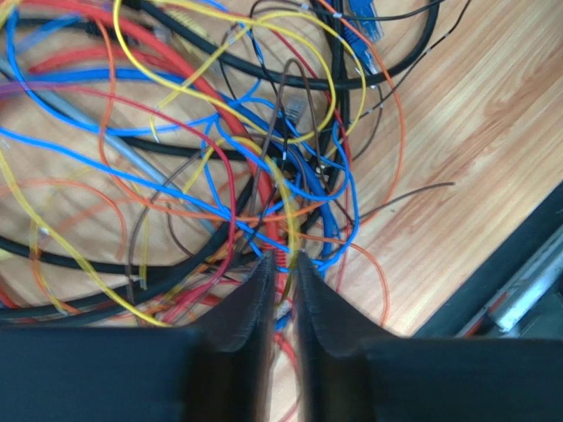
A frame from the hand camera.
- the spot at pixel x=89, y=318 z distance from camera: 19.6 cm
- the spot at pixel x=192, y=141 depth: 22.4 cm
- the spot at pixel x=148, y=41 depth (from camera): 18.4 cm
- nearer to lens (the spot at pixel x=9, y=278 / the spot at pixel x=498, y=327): The spot at pixel x=9, y=278
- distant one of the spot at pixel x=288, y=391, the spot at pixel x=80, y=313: The spot at pixel x=288, y=391
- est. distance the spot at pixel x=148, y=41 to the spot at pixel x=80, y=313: 14.2 cm
